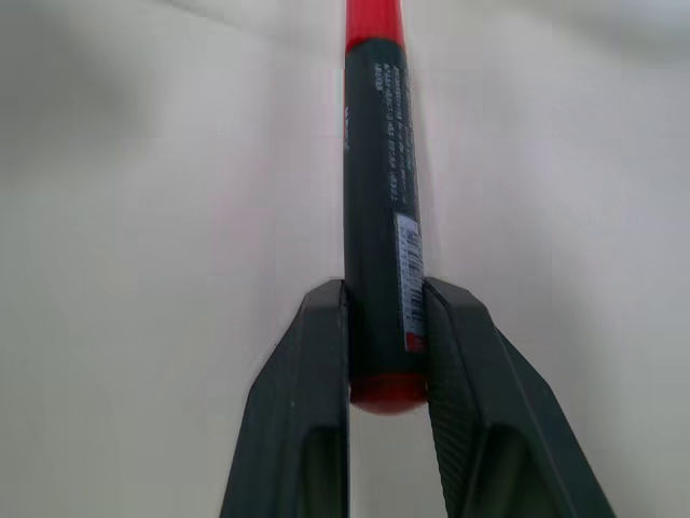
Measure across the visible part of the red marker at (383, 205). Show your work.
Physical size ≈ 1.6 cm
Opposite edges: (344, 208), (418, 204)
Size in the image = √((418 - 344)² + (208 - 204)²) = 74 px
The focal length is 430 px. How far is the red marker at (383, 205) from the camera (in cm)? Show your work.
Distance = focal length × physical size / size in the image = 430 × 1.6 / 74 = 9.3 cm
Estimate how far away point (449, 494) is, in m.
0.07
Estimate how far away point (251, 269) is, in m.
0.12
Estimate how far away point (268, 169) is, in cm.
13.9
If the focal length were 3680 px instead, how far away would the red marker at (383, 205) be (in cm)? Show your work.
Distance = focal length × physical size / size in the image = 3680 × 1.6 / 74 = 79.6 cm
